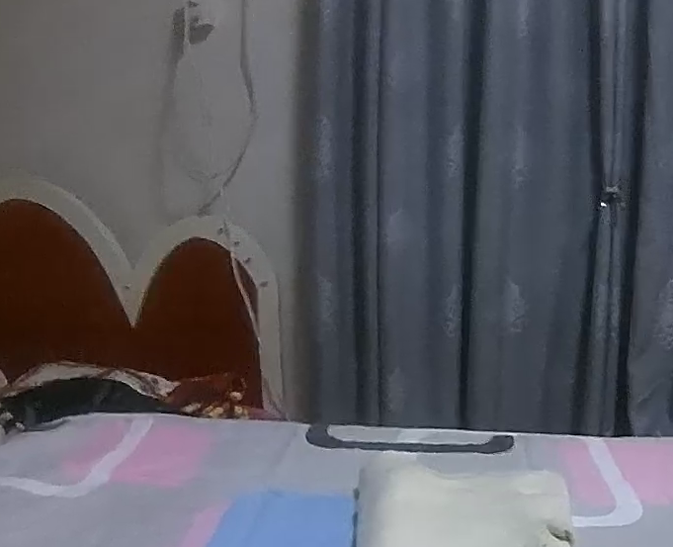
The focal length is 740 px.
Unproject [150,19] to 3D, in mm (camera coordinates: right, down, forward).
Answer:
(-518, -696, 1872)

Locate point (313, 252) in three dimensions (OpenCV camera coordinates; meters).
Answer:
(-0.055, -0.050, 1.755)

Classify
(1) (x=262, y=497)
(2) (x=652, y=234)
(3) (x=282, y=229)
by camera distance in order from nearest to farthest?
(1) (x=262, y=497)
(2) (x=652, y=234)
(3) (x=282, y=229)

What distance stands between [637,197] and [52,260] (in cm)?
149.6

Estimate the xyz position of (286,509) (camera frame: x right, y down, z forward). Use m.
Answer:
(-0.054, 0.231, 0.702)

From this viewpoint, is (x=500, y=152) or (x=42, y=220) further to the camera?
(x=42, y=220)

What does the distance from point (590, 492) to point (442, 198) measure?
1054 mm

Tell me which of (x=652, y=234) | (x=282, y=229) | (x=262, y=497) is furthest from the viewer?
(x=282, y=229)

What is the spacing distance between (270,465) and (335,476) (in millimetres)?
78

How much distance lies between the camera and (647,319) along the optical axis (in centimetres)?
161.3

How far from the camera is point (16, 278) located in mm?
1908

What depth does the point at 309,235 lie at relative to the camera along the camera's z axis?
1.840 m

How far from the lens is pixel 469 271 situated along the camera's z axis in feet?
5.559

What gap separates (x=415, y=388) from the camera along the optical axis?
1713mm

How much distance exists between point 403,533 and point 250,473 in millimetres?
244

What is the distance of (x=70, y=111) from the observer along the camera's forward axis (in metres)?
1.918

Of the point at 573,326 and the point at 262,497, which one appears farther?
the point at 573,326

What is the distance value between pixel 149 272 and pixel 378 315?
0.612 m

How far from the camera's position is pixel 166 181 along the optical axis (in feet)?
6.205

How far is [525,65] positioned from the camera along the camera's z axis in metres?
1.650

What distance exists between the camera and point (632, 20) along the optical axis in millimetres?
1590

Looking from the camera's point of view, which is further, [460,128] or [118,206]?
[118,206]

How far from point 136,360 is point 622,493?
141.5 cm
